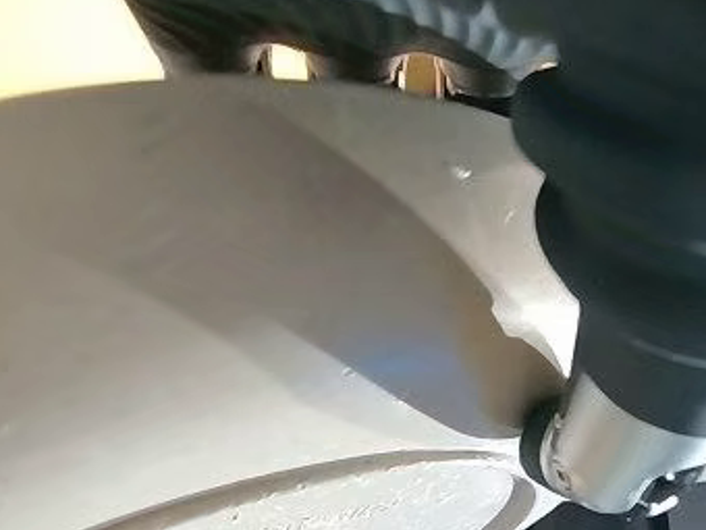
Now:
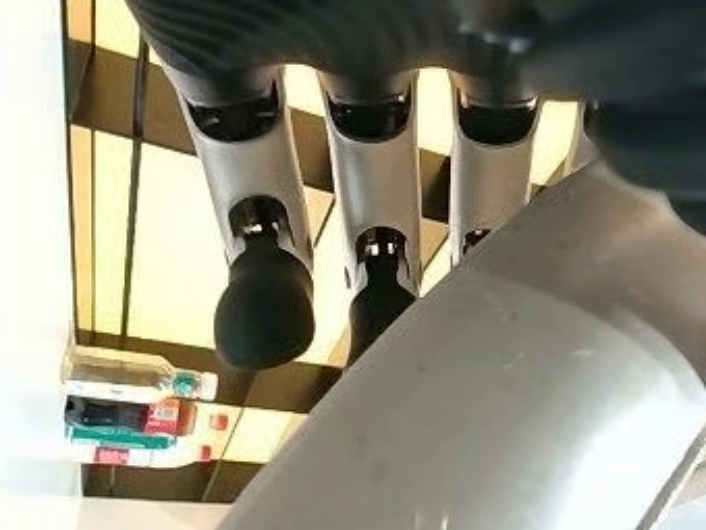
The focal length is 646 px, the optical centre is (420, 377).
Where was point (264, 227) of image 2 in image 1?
moved
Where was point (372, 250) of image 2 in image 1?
moved
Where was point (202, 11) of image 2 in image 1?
on the gripper
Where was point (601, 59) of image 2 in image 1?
on the gripper
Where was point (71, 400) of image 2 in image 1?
out of view
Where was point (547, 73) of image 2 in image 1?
on the gripper
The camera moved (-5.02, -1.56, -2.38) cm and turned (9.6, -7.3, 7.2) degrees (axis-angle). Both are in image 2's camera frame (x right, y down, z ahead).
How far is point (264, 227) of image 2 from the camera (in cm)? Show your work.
Same point in image 1: it moved, so can't triangulate
Depth by eye ≈ 16.4 cm
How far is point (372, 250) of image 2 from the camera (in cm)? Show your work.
Same point in image 1: it moved, so can't triangulate
Depth by eye ≈ 18.0 cm
